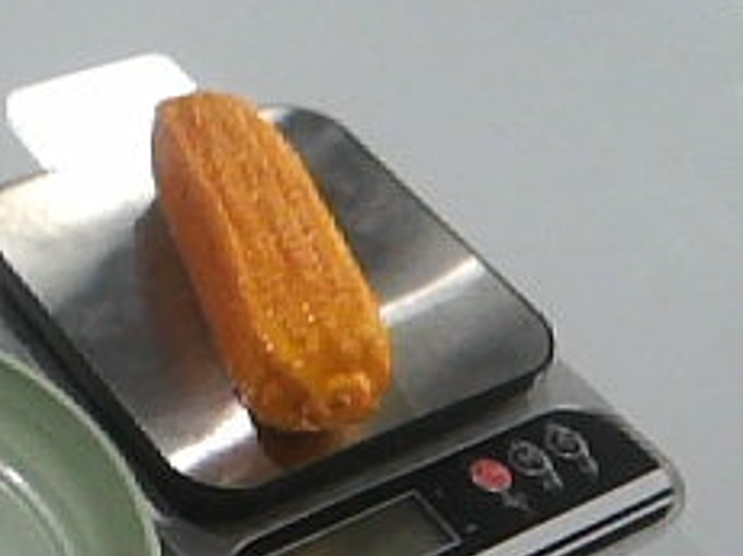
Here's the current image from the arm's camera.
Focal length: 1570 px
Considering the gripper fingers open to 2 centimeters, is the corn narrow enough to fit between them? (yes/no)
no

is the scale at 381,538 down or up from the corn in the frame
down

